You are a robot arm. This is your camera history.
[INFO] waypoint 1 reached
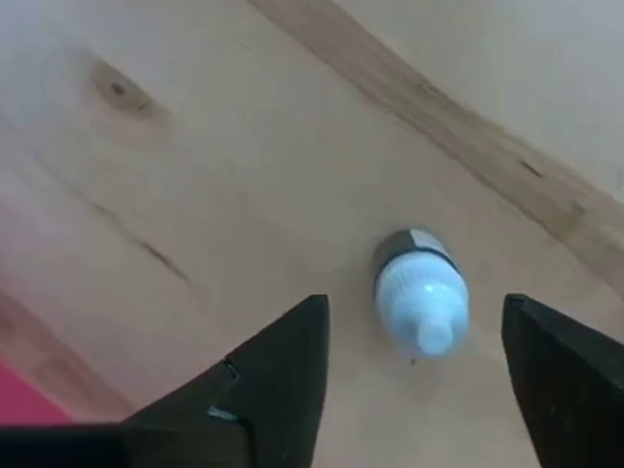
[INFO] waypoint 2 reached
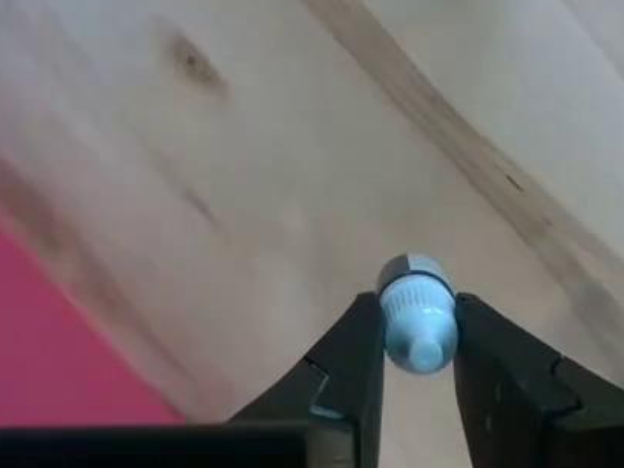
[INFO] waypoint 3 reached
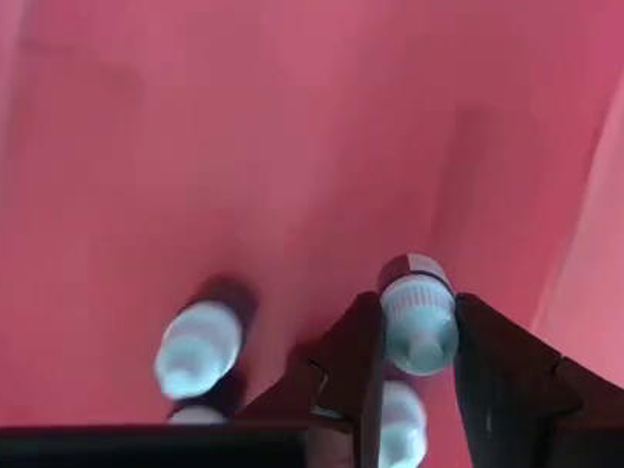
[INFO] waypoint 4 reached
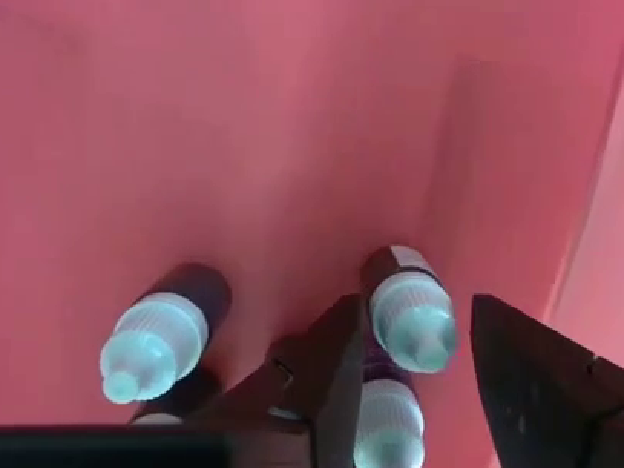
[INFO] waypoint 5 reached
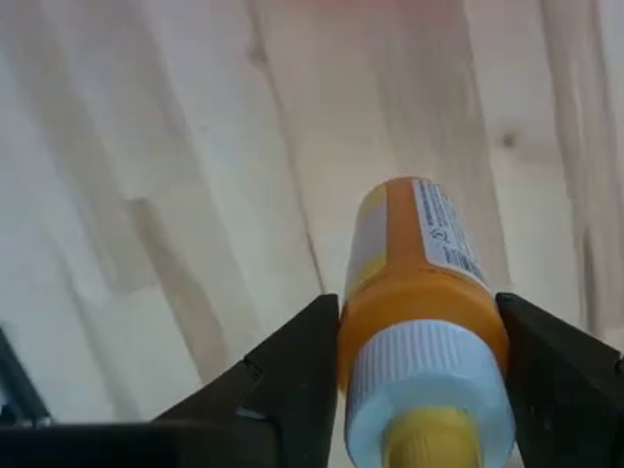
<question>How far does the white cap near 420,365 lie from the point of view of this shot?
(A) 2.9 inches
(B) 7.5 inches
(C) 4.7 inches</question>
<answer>A</answer>
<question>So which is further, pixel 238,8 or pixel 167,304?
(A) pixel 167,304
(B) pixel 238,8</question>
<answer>A</answer>
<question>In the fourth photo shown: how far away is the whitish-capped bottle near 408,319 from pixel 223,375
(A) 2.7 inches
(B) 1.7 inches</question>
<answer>A</answer>
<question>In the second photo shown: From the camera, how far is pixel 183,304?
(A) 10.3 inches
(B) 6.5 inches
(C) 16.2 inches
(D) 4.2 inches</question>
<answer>B</answer>
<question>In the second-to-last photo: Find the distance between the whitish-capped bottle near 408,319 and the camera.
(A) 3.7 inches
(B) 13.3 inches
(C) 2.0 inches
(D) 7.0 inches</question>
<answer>A</answer>
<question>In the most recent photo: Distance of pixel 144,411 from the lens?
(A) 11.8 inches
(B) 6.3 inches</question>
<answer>A</answer>
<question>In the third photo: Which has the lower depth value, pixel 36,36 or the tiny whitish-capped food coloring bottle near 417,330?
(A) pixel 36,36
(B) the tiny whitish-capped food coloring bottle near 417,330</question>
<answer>B</answer>
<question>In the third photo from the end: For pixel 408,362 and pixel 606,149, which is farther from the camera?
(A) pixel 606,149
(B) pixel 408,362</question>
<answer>A</answer>
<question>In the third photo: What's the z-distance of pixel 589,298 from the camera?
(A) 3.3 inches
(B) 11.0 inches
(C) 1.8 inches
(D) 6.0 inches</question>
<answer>D</answer>
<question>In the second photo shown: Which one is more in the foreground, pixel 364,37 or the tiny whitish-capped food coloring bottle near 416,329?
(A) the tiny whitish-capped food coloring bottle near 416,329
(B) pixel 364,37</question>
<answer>A</answer>
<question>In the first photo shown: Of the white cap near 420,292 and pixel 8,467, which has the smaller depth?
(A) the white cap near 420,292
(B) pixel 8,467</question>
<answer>B</answer>
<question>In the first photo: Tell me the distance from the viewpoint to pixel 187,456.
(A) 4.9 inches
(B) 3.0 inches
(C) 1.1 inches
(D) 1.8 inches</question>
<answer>D</answer>
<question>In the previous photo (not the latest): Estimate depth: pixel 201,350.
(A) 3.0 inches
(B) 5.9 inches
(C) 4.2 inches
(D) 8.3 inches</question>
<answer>C</answer>
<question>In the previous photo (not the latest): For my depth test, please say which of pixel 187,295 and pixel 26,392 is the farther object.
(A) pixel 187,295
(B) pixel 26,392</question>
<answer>B</answer>
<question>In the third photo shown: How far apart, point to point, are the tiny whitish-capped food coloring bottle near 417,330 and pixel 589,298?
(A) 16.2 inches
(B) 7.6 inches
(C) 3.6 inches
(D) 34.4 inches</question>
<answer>C</answer>
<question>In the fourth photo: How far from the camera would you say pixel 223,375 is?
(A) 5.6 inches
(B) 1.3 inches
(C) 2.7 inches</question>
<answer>A</answer>
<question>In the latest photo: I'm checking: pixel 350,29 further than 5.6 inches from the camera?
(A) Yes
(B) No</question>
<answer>A</answer>
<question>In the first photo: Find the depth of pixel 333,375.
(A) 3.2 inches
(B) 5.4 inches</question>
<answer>B</answer>
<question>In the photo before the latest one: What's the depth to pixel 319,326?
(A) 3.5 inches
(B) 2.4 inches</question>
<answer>A</answer>
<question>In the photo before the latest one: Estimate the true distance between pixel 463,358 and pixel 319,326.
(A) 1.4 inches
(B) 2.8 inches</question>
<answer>B</answer>
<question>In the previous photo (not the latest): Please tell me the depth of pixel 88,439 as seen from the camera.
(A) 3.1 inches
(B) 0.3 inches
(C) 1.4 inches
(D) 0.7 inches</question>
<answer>C</answer>
